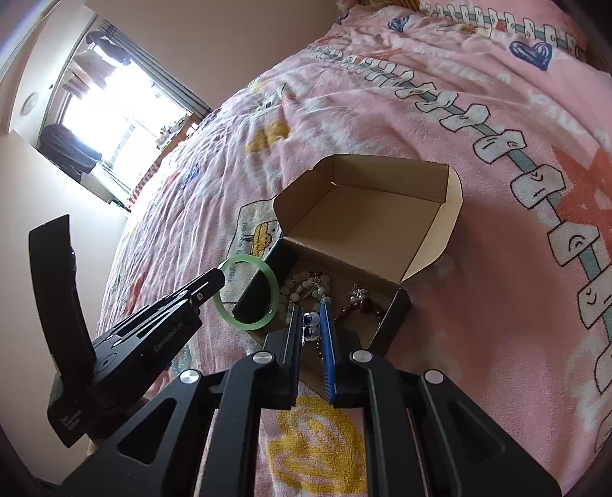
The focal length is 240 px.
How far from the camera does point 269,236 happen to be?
1.075 ft

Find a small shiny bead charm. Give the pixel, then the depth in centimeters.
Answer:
[311, 321], 12.4 centimeters

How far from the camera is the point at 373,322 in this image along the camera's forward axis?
199mm

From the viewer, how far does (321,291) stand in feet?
0.759

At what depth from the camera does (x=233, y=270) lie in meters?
0.332

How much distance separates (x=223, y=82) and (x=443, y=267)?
1.982 metres

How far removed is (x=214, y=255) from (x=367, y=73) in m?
0.488

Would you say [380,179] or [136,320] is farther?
[380,179]

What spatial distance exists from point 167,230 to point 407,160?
64.3 centimetres

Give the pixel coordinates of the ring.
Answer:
(247, 292)

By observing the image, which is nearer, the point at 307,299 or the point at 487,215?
the point at 487,215

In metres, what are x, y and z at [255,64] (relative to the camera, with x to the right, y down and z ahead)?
(-0.393, -1.403, 1.308)

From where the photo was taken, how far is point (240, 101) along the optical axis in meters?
0.851

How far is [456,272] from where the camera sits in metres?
0.172

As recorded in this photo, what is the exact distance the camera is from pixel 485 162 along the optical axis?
0.186 metres

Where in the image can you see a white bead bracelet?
(306, 285)

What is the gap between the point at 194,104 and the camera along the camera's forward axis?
73.45 inches

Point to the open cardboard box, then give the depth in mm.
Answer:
(367, 214), 233 mm

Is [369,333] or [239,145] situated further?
[239,145]

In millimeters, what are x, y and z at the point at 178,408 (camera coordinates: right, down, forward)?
(-37, 45, 48)

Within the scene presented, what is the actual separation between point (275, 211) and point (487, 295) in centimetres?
22.2

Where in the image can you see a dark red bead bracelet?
(360, 307)
